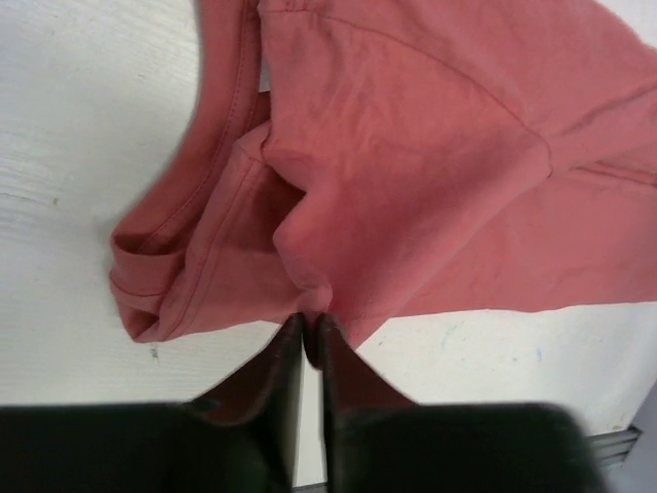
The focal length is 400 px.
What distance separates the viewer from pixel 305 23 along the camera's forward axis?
0.176 metres

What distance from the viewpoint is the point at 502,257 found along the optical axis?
0.309 metres

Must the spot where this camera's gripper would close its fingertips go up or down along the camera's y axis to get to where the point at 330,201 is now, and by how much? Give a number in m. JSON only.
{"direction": "up", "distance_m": 0.049}

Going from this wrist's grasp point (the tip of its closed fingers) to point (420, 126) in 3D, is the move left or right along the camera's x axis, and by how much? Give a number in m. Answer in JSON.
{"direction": "right", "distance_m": 0.057}

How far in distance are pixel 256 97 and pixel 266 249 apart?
72 mm

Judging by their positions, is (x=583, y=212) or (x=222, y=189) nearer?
(x=222, y=189)

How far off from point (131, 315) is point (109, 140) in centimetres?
7.9

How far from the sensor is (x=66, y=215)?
0.558 feet

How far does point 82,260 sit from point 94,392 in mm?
75

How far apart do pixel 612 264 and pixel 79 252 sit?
46.6 cm

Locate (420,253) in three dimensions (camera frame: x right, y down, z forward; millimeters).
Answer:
(45, 2, 213)

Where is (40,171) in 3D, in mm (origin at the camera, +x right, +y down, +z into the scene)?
(-119, -32, 160)

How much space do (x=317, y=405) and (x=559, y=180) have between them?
319 mm

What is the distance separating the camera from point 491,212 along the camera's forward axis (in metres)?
0.248

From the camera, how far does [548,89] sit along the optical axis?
266 millimetres

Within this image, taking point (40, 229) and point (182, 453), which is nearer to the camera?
point (182, 453)

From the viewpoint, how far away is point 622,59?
290mm

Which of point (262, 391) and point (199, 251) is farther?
point (199, 251)

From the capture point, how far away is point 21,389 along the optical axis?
0.187m

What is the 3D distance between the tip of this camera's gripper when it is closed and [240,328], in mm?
99

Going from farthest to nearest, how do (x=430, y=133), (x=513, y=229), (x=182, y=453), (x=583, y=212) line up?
1. (x=583, y=212)
2. (x=513, y=229)
3. (x=430, y=133)
4. (x=182, y=453)

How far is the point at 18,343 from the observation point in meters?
0.179

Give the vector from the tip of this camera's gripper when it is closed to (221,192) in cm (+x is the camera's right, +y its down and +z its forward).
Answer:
(-4.3, -5.0, 3.1)

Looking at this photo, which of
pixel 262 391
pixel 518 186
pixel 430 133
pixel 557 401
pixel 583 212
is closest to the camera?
pixel 262 391

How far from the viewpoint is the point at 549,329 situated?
1.394 ft

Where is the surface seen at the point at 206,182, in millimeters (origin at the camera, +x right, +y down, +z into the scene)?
(-61, -32, 189)

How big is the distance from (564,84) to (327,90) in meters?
0.183
